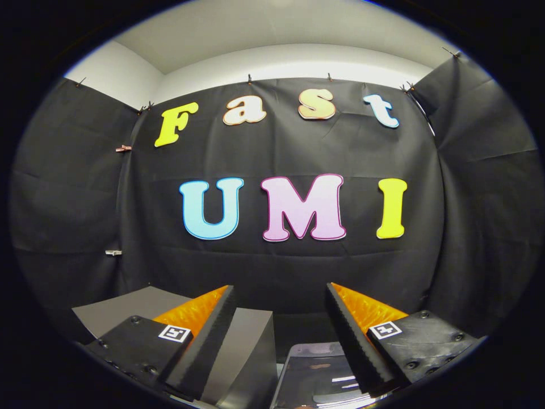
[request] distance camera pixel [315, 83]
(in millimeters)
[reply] ~910 millimeters
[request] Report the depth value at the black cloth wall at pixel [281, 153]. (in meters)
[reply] ~0.848 meters
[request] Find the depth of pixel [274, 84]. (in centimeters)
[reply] ~94.2 centimeters
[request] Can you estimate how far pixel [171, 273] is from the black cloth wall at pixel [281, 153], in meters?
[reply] ~0.942 meters
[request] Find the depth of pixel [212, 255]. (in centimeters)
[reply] ~81.7 centimeters
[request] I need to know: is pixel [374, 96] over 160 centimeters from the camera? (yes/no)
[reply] No
